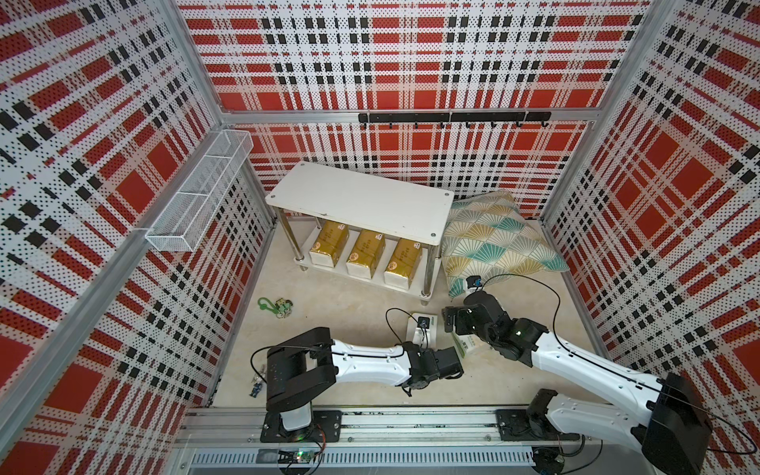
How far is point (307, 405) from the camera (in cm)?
46.2
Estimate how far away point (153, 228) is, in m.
0.629
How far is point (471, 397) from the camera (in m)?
0.800
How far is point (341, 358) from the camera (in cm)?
46.9
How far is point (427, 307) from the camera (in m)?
0.981
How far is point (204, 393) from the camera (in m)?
0.847
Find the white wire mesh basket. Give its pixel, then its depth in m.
(180, 228), 0.694 m
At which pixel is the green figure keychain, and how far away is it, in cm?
(282, 308), 95.4 cm
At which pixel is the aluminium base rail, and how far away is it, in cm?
(422, 439), 74.3 cm
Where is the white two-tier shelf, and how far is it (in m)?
(386, 233), 0.741 m
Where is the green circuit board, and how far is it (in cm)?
(284, 456), 73.5 cm
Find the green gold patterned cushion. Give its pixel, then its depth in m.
(487, 236), 0.953 m
